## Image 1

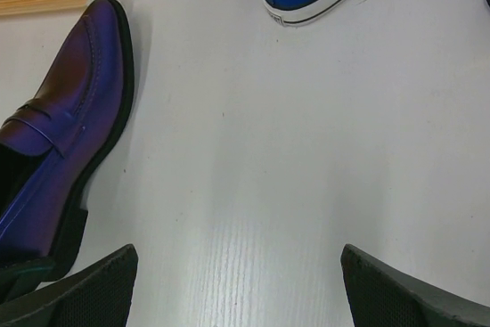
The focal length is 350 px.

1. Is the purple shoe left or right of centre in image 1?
left
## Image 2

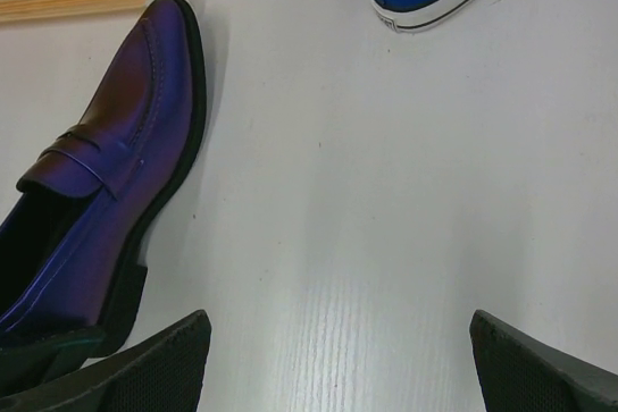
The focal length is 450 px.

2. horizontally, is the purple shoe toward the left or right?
left
